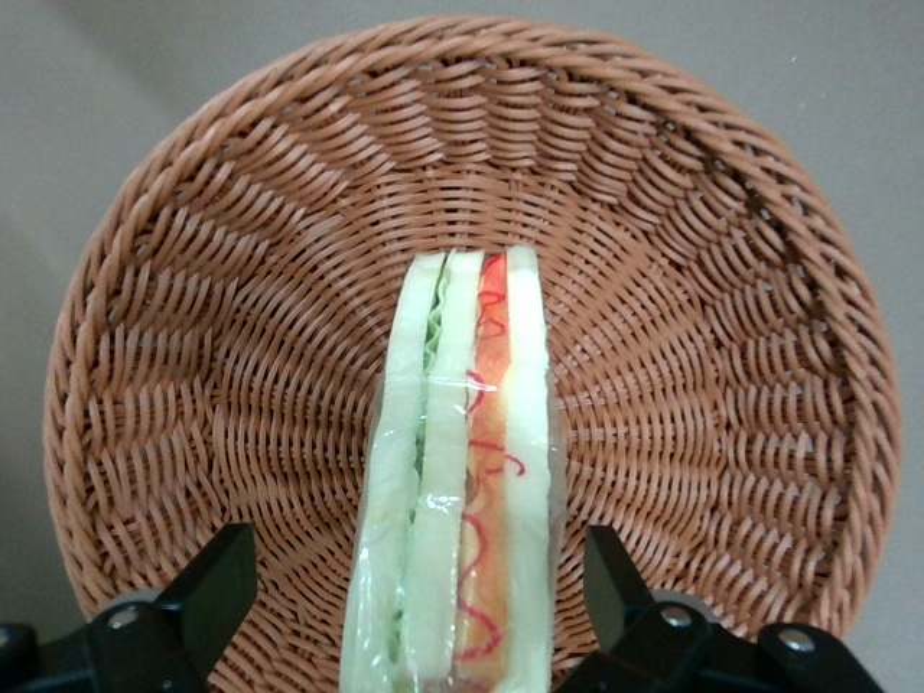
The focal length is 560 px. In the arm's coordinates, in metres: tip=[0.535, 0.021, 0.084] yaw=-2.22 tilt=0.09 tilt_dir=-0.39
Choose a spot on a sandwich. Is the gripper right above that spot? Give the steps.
Sandwich: pixel (467, 475)
Spot straight below the gripper: (424, 533)
Offset right in the image ≈ 0.013 m
Offset up in the image ≈ 0.020 m
Image right, in the arm's axes = (cos(yaw), sin(yaw)) = (cos(-2.22), sin(-2.22)) = (-0.605, -0.797)
Image up, in the arm's axes = (-sin(yaw), cos(yaw)) = (0.797, -0.605)
Move = offset right × image right + offset up × image up = 0.013 × (-0.605, -0.797) + 0.020 × (0.797, -0.605) = (0.008, -0.022) m
Goal = tip + move = (0.535, 0.021) + (0.008, -0.022) = (0.543, -0.001) m
Length of the move = √(0.008² + (-0.022)²) = 0.023 m
Lined up (within 0.02 m)? 0.023 ≥ 0.02, so no
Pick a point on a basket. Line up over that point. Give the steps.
Basket: pixel (695, 288)
Spot straight below the gripper: (424, 533)
Offset right in the image ≈ 0.103 m
Offset up in the image ≈ 0.072 m
Image right, in the arm's axes = (cos(yaw), sin(yaw)) = (cos(-2.22), sin(-2.22)) = (-0.605, -0.797)
Image up, in the arm's axes = (-sin(yaw), cos(yaw)) = (0.797, -0.605)
Move = offset right × image right + offset up × image up = 0.103 × (-0.605, -0.797) + 0.072 × (0.797, -0.605) = (-0.005, -0.126) m
Goal = tip + move = (0.535, 0.021) + (-0.005, -0.126) = (0.530, -0.105) m
Length of the move = √((-0.005)² + (-0.126)²) = 0.126 m
Lined up before the move (within 0.02 m)? 0.126 ≥ 0.02, so no
